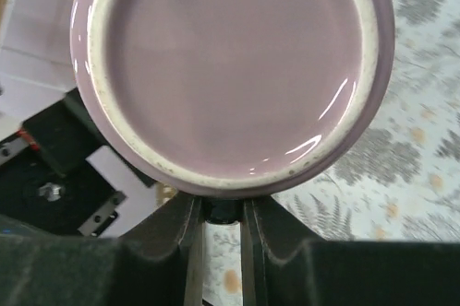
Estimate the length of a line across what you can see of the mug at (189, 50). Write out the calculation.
Real size ≈ 7.9 cm
Edges: (71, 50), (393, 50)
Apparent size = 393 - 71 = 322 px
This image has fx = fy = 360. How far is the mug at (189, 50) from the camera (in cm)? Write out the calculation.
Distance from the camera = focal length · real size / apparent size = 360 · 7.9 / 322 = 8.8 cm
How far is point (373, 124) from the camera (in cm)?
48.0
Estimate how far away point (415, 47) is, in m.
0.454
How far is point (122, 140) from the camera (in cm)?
9.6
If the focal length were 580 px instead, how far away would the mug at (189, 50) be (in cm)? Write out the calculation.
Distance from the camera = focal length · real size / apparent size = 580 · 7.9 / 322 = 14.2 cm
